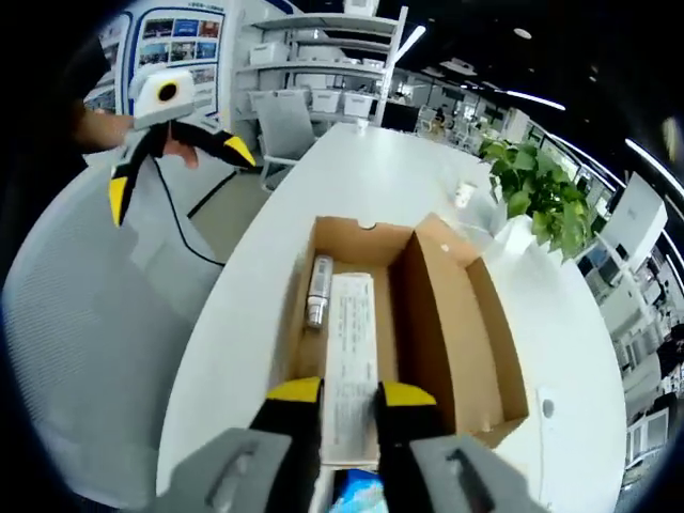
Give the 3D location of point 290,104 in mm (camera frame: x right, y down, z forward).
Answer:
(-385, -1074, 1072)

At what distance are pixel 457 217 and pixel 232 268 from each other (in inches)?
22.78

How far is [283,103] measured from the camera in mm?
1024

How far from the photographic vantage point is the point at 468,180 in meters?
0.860

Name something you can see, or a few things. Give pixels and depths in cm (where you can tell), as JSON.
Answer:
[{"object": "folded-out lid", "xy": [449, 321], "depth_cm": 24.2}, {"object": "shoe box", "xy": [460, 353], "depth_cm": 22.2}, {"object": "soft pack", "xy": [352, 363], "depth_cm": 11.0}, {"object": "table", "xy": [246, 310], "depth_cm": 29.5}, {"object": "grey mesh chair", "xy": [96, 353]}, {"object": "plant", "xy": [540, 192]}]

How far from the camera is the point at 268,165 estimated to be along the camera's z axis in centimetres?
107.7

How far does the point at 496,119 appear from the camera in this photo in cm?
424.3

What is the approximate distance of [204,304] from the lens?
31.2 cm

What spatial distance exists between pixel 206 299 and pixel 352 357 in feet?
1.034

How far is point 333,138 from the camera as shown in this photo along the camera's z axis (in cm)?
92.8

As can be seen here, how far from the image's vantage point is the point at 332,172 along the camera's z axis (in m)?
0.632

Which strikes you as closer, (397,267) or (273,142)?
(397,267)

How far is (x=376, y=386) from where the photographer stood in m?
0.104

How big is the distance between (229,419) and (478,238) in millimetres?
639

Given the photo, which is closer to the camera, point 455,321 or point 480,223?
point 455,321

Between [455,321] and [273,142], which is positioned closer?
[455,321]

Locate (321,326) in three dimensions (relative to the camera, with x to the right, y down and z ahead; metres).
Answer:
(-0.040, 0.067, 0.288)

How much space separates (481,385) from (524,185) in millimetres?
441
